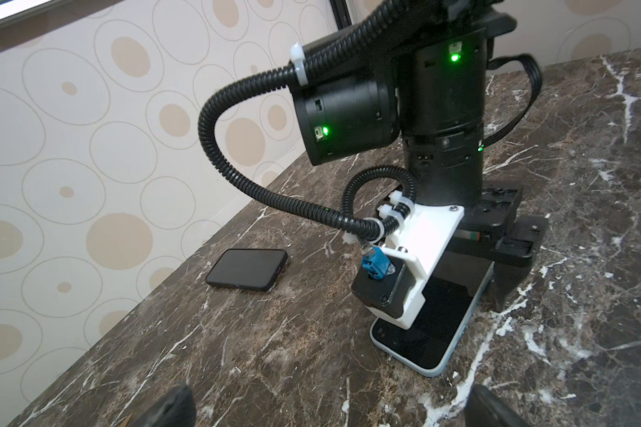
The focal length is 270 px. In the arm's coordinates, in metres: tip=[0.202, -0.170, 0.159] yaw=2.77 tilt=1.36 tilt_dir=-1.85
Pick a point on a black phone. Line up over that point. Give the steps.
Black phone: at (245, 268)
Going straight down, the gripper lands: below the picture
Offset right in the picture: about -0.209 m
Offset up in the picture: about 0.282 m
Picture right, in the arm's axes = (cos(yaw), sin(yaw)) = (cos(2.77), sin(2.77)) = (-0.932, 0.363)
Picture up, in the arm's axes = (-sin(yaw), cos(yaw)) = (-0.363, -0.932)
Move = offset right * picture right + offset up * picture up = -0.209 * (-0.932, 0.363) + 0.282 * (-0.363, -0.932) = (0.092, -0.339) m
Goal = tip + move = (0.202, -0.170) + (0.092, -0.339) = (0.294, -0.509) m
Length of the move = sqrt(0.092^2 + (-0.339)^2) = 0.351 m
Already lined up (within 0.02 m)? 0.351 >= 0.02, so no
